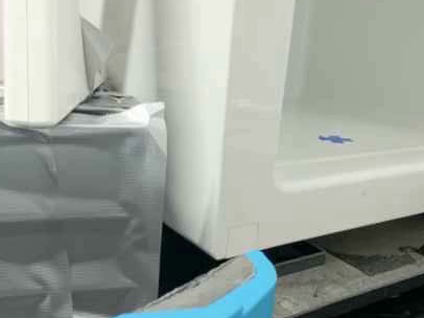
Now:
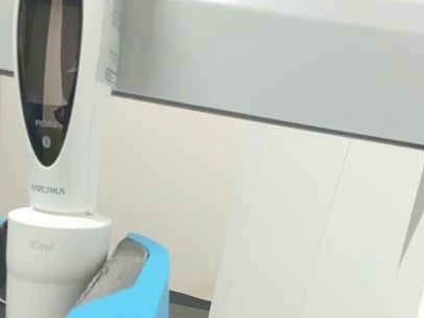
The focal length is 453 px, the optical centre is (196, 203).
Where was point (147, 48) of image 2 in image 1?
out of view
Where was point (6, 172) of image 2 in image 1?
out of view
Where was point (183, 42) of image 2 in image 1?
out of view
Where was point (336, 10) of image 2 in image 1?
out of view
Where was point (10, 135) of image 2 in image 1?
out of view
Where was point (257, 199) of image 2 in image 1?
out of view
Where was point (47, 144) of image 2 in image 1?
out of view
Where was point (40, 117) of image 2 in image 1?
out of view
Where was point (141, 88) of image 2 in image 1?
out of view
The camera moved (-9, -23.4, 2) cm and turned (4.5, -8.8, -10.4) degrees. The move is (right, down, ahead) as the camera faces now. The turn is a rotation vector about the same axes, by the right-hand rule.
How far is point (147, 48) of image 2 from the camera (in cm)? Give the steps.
In image 1: out of view, so can't triangulate
Estimated depth ≈ 17.9 cm
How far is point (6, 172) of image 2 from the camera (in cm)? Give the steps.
In image 1: out of view, so can't triangulate
Estimated depth ≈ 109.7 cm
